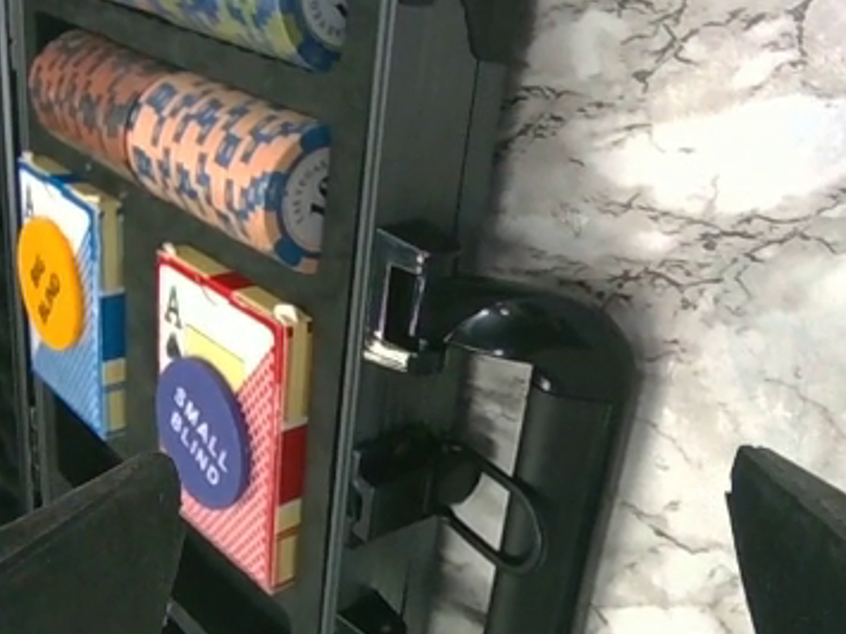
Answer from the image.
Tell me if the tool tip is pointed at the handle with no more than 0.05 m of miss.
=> no
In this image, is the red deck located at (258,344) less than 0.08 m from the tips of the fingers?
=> no
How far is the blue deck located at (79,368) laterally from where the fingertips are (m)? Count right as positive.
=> -0.147
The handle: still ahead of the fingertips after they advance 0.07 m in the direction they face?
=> no
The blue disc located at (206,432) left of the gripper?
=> yes
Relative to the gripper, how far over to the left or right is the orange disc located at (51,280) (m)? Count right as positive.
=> -0.152
